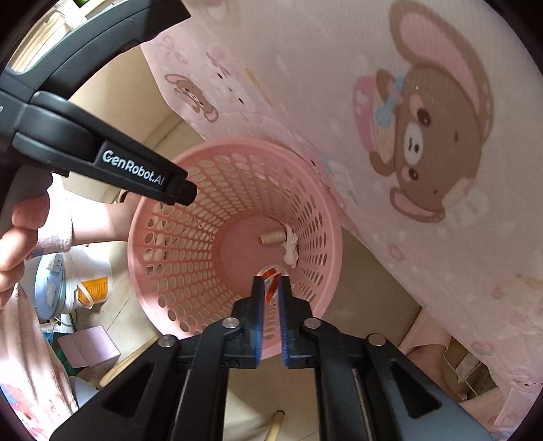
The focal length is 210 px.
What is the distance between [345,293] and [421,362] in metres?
0.230

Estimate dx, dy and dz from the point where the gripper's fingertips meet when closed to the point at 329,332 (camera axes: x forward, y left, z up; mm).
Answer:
(-58, -21, -3)

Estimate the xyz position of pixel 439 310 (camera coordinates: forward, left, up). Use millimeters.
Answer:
(117, -135, -66)

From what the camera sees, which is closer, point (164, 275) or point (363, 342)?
point (363, 342)

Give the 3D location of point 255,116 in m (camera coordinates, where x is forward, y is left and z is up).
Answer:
(0.191, 0.016, 0.115)

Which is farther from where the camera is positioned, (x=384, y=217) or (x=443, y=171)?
(x=384, y=217)

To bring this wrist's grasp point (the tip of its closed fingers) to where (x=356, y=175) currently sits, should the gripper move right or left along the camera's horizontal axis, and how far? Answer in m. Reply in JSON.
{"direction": "right", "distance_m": 0.048}

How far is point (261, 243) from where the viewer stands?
0.416 m

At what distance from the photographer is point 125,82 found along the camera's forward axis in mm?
261

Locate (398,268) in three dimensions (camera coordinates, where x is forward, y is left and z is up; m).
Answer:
(0.154, -0.110, -0.034)

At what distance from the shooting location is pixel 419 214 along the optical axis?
82mm

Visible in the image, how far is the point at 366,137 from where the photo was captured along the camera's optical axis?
0.077 m

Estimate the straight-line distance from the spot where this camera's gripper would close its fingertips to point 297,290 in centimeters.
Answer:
17.8

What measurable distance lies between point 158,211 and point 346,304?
377mm

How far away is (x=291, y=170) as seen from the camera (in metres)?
0.219

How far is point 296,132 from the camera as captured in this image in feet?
0.442

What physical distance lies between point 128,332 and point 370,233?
24.32 inches

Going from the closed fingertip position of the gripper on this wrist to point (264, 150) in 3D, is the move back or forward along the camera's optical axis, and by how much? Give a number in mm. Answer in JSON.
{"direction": "forward", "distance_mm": 86}

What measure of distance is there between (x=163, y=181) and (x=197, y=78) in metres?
0.180

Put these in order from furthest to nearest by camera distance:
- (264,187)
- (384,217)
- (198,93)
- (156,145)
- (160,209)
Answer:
(156,145) → (264,187) → (160,209) → (198,93) → (384,217)

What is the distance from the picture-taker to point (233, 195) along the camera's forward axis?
0.342 m

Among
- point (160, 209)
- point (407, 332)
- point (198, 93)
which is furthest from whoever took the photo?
point (407, 332)

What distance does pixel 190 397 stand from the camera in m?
0.039

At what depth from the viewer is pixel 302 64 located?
66 millimetres

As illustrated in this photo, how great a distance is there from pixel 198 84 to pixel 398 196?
9.31 inches

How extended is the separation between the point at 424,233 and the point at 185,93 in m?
0.294

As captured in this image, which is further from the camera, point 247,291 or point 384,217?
point 247,291
